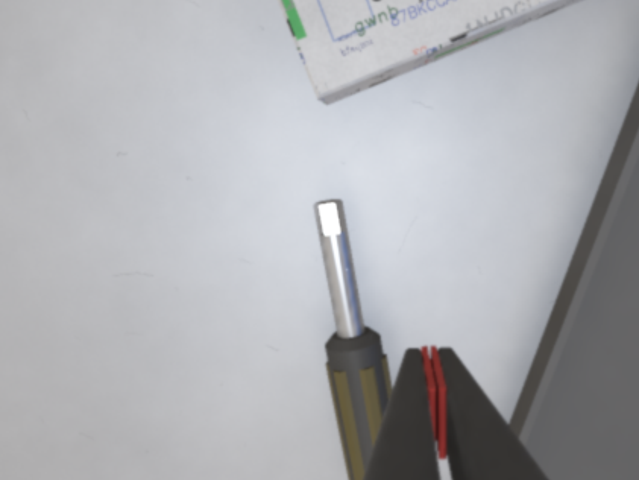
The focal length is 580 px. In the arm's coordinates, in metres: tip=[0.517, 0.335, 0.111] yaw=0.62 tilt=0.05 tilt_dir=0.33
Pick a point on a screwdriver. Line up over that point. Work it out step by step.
Screwdriver: pixel (351, 348)
Going straight down, the gripper lands at: (412, 315)
Error right in the picture ≈ -0.022 m
Error up in the picture ≈ -0.004 m
Picture right, in the arm's axes = (cos(yaw), sin(yaw)) = (cos(0.62), sin(0.62)) = (0.814, 0.581)
Picture up, in the arm's axes = (-sin(yaw), cos(yaw)) = (-0.581, 0.814)
Move = error right * picture right + error up * picture up = -0.022 * (0.814, 0.581) + (-0.004) * (-0.581, 0.814) = (-0.016, -0.016) m
Goal = tip + move = (0.517, 0.335) + (-0.016, -0.016) = (0.501, 0.319) m
Length of the move = sqrt((-0.016)^2 + (-0.016)^2) = 0.023 m
Already lined up (within 0.02 m)? 0.023 >= 0.02, so no
